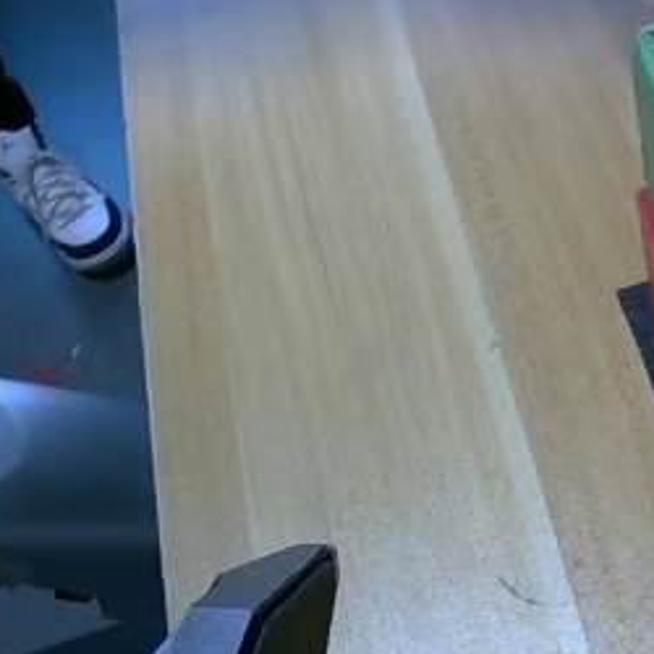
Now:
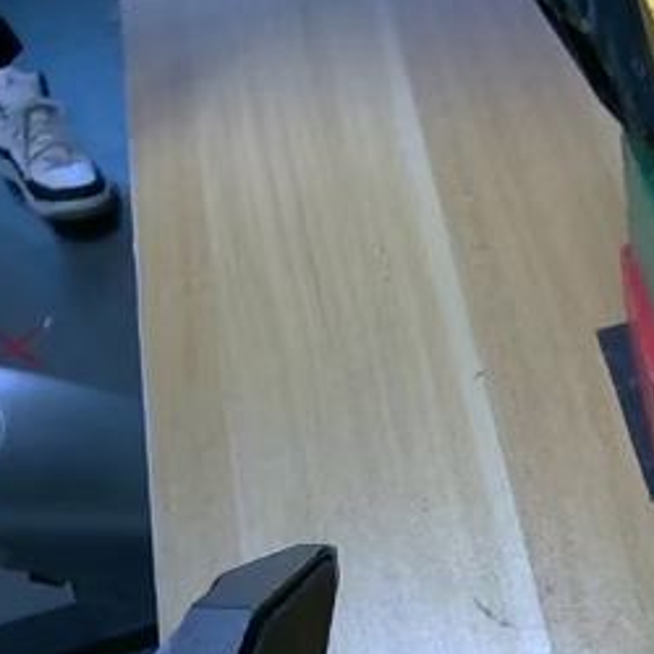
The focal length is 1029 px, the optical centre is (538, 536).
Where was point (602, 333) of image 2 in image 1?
[623, 293]
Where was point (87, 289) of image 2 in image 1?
[114, 315]
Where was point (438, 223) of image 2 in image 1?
[446, 192]
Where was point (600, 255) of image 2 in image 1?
[617, 213]
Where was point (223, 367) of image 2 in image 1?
[228, 352]
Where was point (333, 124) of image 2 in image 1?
[334, 99]
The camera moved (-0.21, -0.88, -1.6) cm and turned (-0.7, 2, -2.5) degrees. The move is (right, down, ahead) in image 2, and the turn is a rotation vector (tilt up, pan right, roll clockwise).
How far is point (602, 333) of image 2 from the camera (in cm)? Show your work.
Match in image 1: (623, 293)
Lens distortion: small
Corrected for the turn = (623, 293) rotated by (0.7, -2, 2.5) degrees = (598, 283)
Shift in y = 283 - 333 = -50 px
Pixels from centre = 283 - 536 = -253 px
Depth = (focal length * move down - pixels from centre * move ahead) / shift = (1029 * (-0.88) - (-253) * (-1.6)) / (-50) = (-905.52 - 404.8) / (-50) = -1310.32 / (-50) = 26.2 cm
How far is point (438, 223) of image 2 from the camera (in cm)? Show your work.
Match in image 1: (446, 192)
Lens distortion: small
Corrected for the turn = (446, 192) rotated by (0.7, -2, 2.5) degrees = (425, 172)
Shift in y = 172 - 223 = -51 px
Pixels from centre = 172 - 536 = -364 px
Depth = (focal length * move down - pixels from centre * move ahead) / shift = (1029 * (-0.88) - (-364) * (-1.6)) / (-51) = (-905.52 - 582.4) / (-51) = -1487.92 / (-51) = 29.2 cm
